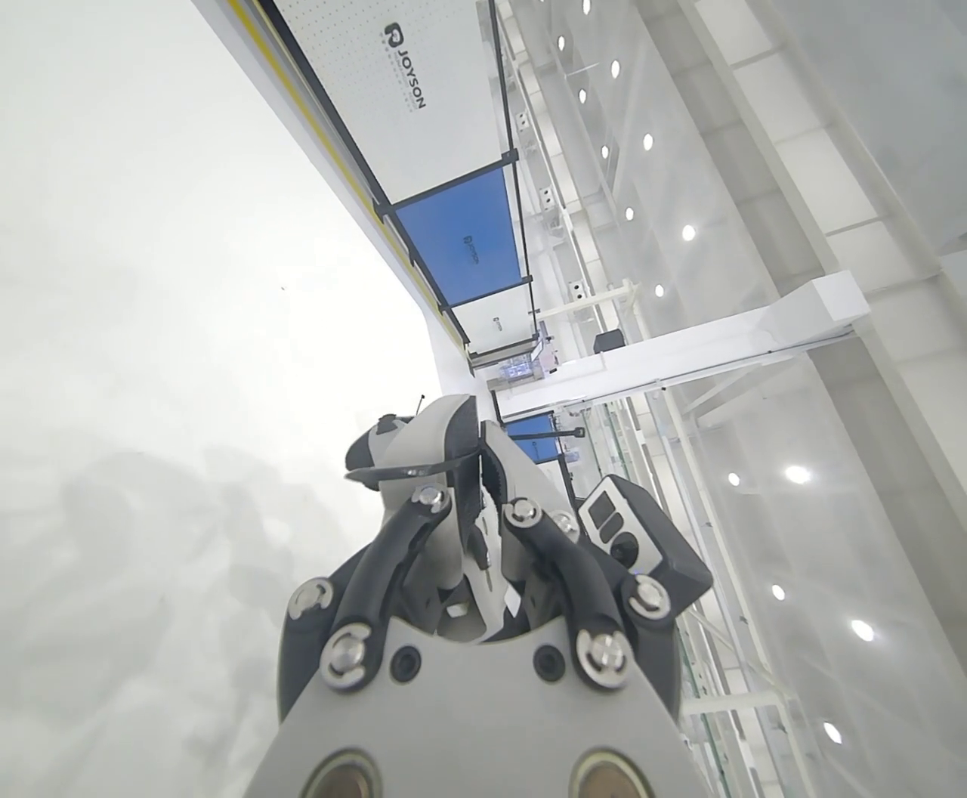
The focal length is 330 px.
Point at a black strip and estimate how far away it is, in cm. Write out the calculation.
Location: (508, 156)
Edges: (378, 213), (517, 153)
Span in pixels = sqrt((517 - 378)^2 + (213 - 153)^2) = 151 px
Physical span: about 80.4 cm
Depth = focal length * physical span / span in pixels = 330 * 80.4 / 151 = 175.7 cm
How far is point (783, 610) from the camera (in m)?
3.531
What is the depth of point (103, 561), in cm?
13.6
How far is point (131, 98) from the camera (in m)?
0.189
